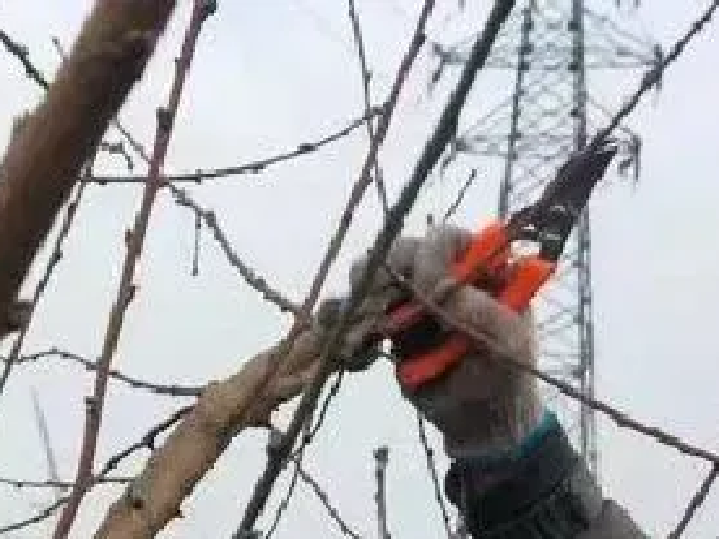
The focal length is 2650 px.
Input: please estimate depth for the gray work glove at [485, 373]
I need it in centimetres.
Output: It's roughly 179 centimetres from the lens.
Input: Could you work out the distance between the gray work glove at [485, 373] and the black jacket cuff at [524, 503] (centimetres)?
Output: approx 10 centimetres
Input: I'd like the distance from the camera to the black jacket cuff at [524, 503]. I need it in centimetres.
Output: Close to 182 centimetres.
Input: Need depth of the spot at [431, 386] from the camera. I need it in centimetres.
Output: I'd say 178 centimetres.
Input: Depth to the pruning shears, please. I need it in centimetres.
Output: Somewhere near 175 centimetres.
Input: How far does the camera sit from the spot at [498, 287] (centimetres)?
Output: 176 centimetres, roughly.
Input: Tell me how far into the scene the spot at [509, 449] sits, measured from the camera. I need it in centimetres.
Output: Roughly 182 centimetres.
